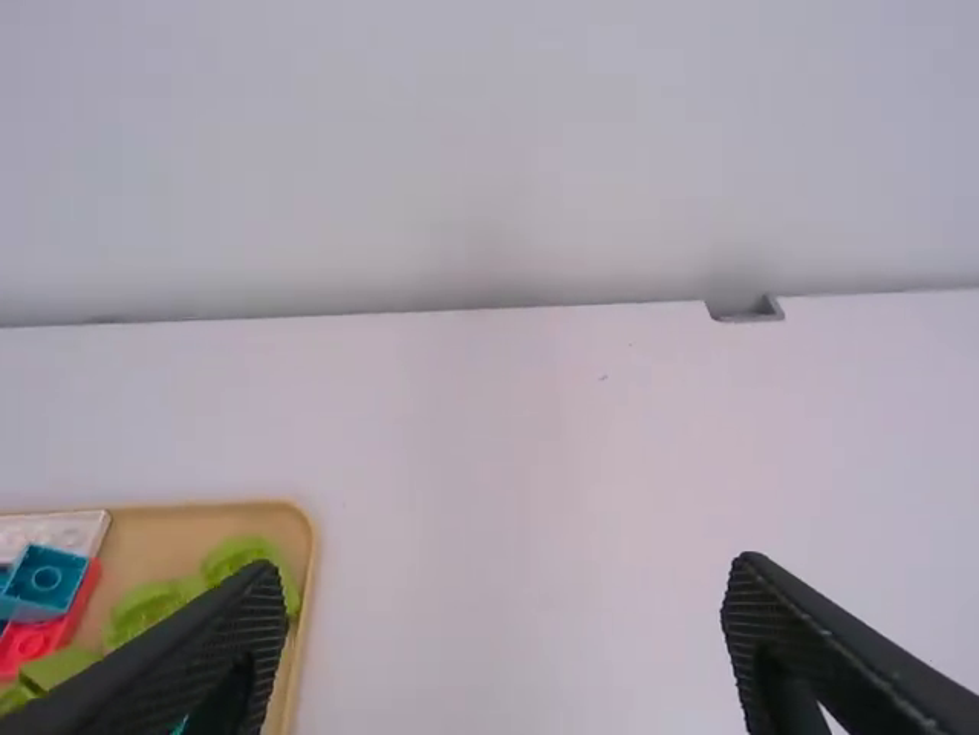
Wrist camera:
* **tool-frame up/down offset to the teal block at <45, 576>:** down by 0.174 m
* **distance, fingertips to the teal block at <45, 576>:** 0.356 m
